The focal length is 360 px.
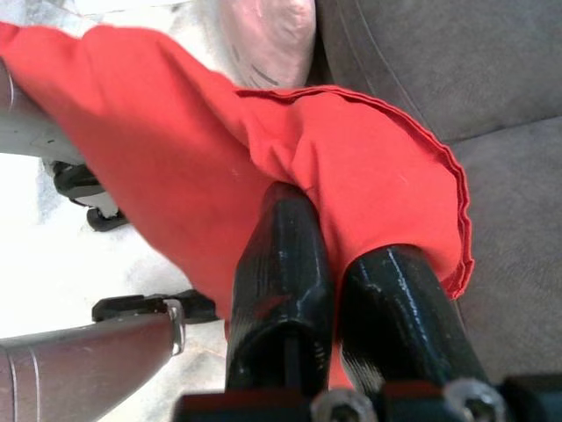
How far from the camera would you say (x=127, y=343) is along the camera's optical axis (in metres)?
0.30

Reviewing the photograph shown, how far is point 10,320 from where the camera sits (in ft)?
2.17

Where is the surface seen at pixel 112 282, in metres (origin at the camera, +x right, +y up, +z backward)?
(-0.328, -0.150, -0.676)

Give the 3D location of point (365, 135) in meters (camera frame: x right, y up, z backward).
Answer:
(0.020, 0.017, -0.085)

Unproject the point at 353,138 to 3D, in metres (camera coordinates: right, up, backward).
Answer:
(0.017, 0.016, -0.083)

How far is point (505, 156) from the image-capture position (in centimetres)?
38.1

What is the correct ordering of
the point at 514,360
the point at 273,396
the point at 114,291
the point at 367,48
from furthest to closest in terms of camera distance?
the point at 114,291, the point at 367,48, the point at 514,360, the point at 273,396

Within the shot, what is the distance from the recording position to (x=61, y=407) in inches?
8.69

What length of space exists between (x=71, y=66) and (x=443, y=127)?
1.249 feet

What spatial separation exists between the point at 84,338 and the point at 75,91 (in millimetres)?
182

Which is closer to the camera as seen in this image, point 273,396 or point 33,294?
point 273,396

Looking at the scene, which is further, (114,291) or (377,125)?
(114,291)

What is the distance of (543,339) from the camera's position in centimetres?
32.3

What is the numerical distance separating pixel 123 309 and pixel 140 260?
338mm

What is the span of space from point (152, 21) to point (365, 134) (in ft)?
2.86

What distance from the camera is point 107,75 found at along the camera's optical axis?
164 mm

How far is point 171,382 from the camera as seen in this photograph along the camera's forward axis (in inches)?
25.35

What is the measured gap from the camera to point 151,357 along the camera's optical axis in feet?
1.07

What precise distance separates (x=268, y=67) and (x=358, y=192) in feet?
1.75

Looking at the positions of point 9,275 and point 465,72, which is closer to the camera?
point 465,72

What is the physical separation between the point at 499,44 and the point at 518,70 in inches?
1.50

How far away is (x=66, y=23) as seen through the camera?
2.609 feet

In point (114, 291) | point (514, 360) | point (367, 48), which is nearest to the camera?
point (514, 360)
